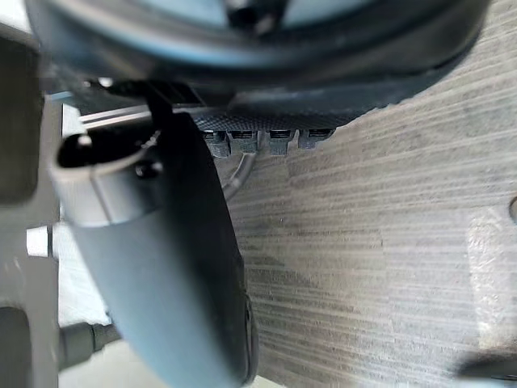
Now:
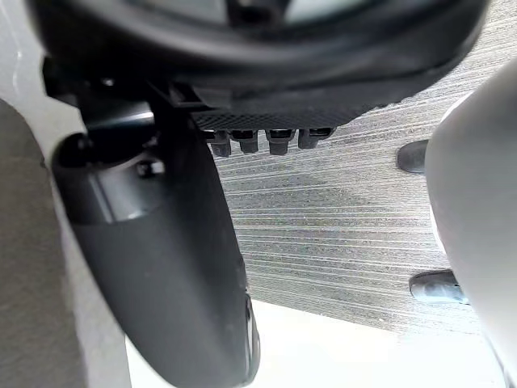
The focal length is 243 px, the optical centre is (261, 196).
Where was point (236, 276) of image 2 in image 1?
on the gripper
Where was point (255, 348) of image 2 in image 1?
on the gripper
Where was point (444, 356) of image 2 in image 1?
out of view
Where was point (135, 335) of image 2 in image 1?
on the gripper
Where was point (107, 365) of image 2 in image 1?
out of view
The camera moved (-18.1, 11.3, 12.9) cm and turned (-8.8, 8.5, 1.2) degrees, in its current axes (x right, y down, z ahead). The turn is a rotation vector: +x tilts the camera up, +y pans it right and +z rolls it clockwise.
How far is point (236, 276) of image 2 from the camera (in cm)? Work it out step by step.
Match in image 1: it moves with the camera, so can't triangulate
Depth ~ 6.1 cm
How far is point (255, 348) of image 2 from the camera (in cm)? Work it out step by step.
Match in image 1: it moves with the camera, so can't triangulate
Depth ~ 7.3 cm
